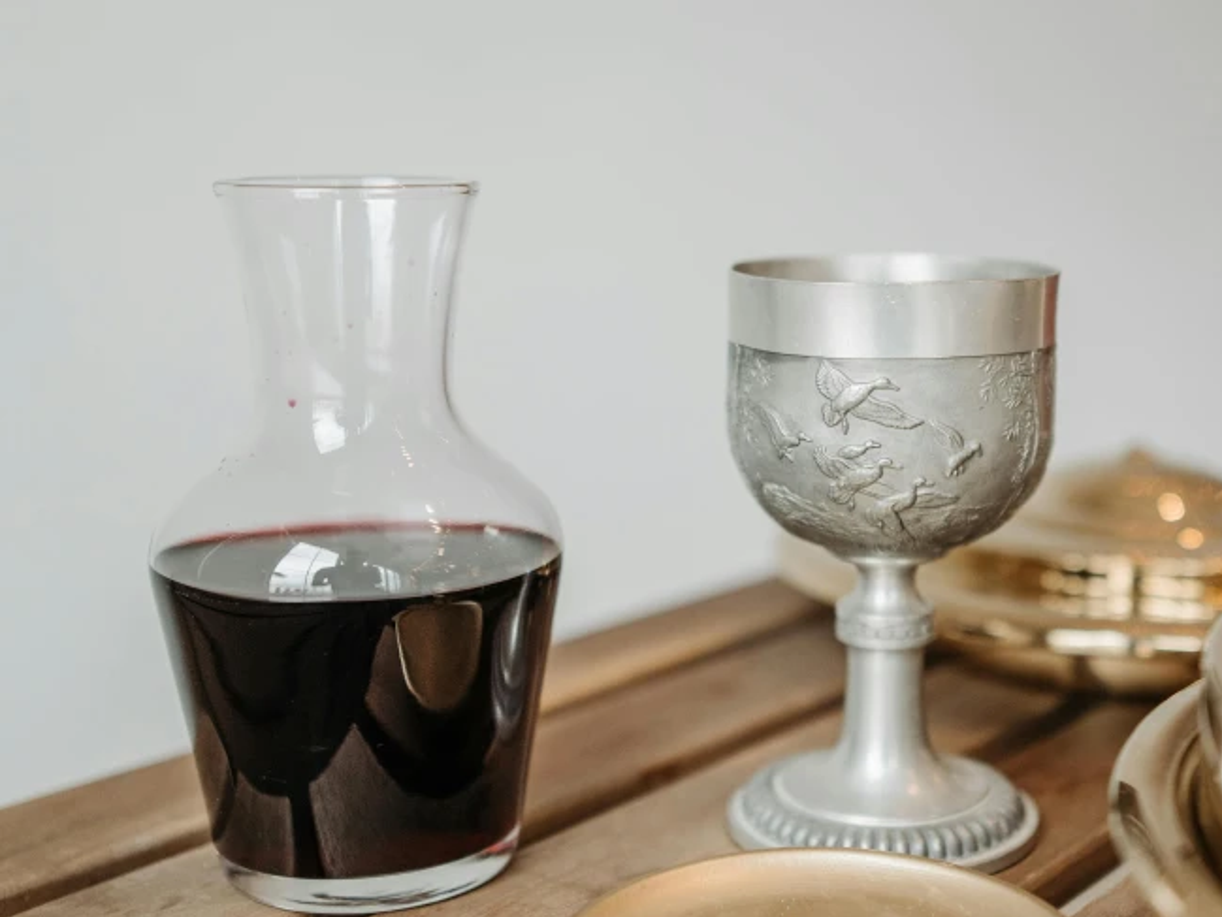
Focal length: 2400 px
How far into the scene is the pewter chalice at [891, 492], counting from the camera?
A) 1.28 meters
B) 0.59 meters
B
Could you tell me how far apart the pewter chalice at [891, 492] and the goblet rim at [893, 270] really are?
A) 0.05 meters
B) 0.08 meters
B
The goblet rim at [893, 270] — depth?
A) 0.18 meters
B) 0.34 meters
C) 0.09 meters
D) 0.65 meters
D
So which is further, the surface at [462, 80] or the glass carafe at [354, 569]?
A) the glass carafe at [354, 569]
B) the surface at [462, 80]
B
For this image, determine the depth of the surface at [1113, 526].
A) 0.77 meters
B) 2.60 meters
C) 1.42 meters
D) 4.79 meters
A
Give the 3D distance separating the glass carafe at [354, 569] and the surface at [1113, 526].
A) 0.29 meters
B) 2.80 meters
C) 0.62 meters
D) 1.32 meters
A
